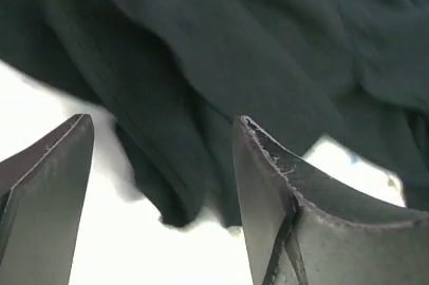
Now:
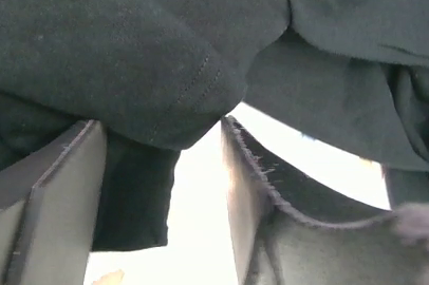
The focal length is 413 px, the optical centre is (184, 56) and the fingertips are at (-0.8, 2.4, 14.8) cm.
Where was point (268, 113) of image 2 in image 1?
[337, 138]
